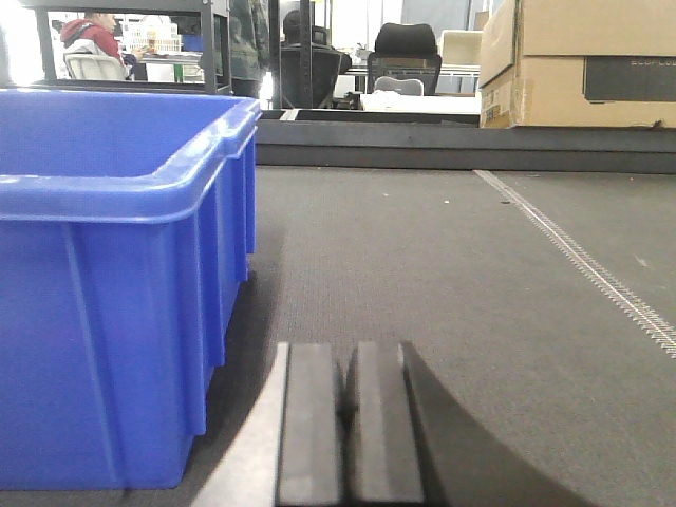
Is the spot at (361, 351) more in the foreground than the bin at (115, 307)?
yes
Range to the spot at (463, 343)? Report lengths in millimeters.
approx. 421 mm
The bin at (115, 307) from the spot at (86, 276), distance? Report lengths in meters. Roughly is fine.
approx. 0.02 m
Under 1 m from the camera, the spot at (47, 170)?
yes
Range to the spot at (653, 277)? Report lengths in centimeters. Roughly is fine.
approx. 55 cm
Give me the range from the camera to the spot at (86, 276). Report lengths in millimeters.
approx. 219 mm
